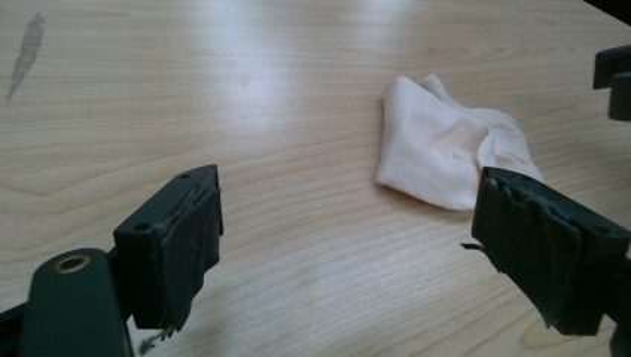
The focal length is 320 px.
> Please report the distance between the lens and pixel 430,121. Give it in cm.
It's 19.0 centimeters away.
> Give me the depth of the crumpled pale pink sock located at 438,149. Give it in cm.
About 18.4 centimeters from the camera.
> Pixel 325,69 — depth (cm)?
23.6 centimeters or so.
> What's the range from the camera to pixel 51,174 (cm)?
Close to 13.8 centimeters.
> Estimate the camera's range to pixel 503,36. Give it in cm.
Roughly 35.5 centimeters.
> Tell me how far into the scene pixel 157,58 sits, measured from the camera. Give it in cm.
It's roughly 20.5 centimeters from the lens.
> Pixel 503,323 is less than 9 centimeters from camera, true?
No
